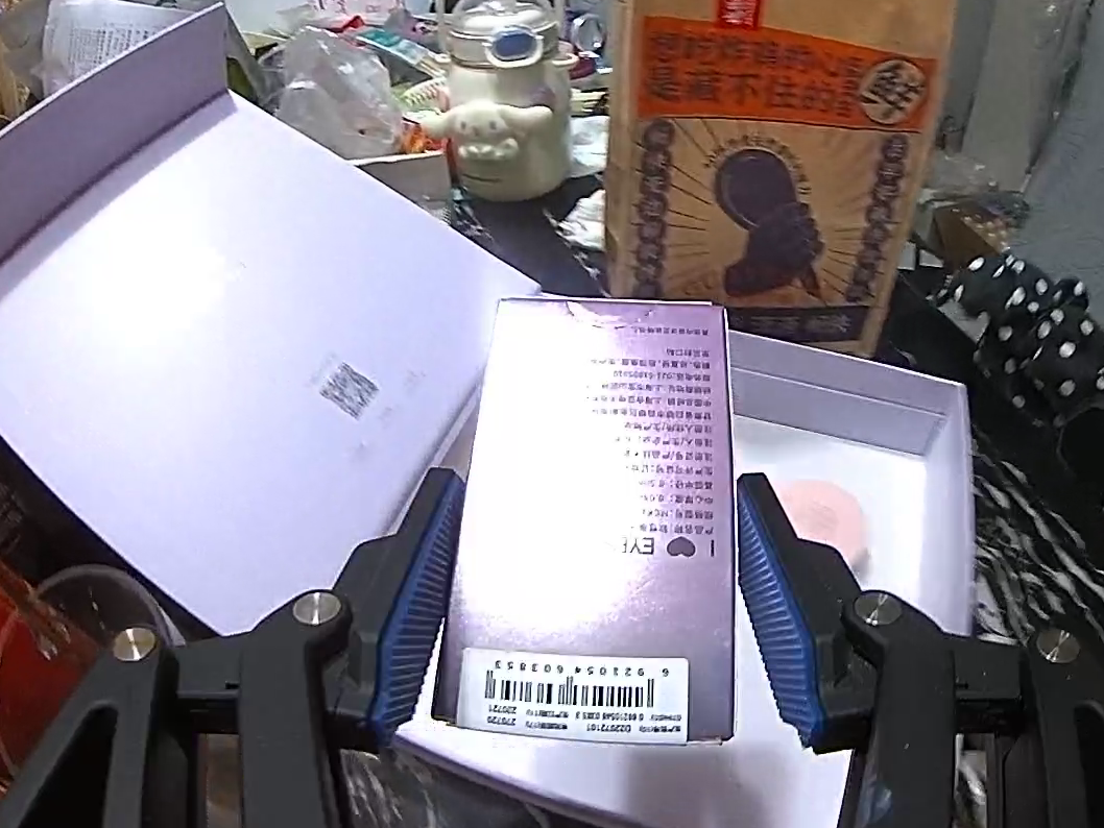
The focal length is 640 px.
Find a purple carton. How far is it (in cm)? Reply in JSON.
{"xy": [590, 613], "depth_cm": 9.9}
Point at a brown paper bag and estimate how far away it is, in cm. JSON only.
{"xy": [781, 76], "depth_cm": 25.0}
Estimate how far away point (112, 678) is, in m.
0.055
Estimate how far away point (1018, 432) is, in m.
0.316
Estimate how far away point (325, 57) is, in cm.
37.7
